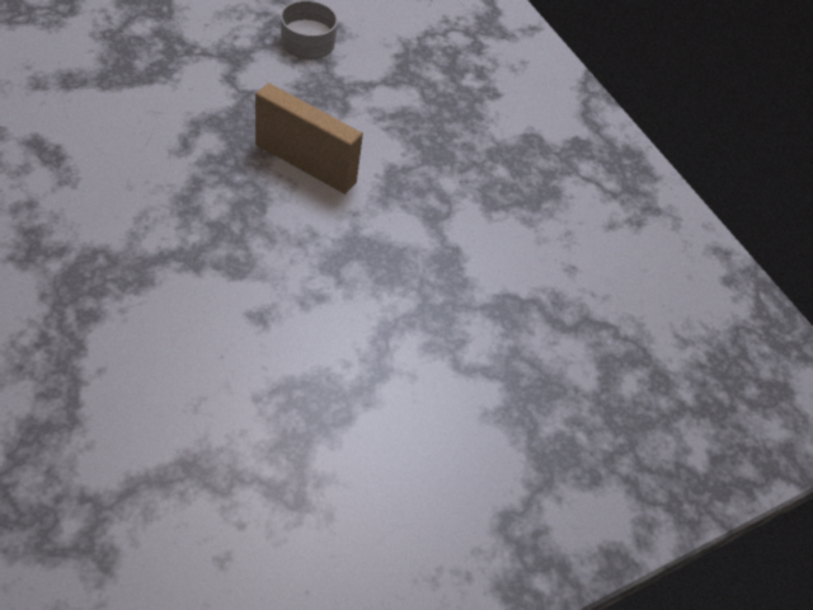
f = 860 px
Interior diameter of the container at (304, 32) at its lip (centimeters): 4
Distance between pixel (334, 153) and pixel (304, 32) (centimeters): 16
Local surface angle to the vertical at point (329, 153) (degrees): 0
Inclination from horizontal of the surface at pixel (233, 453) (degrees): 0
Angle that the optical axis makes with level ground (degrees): 53
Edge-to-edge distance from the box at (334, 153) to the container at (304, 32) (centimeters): 8
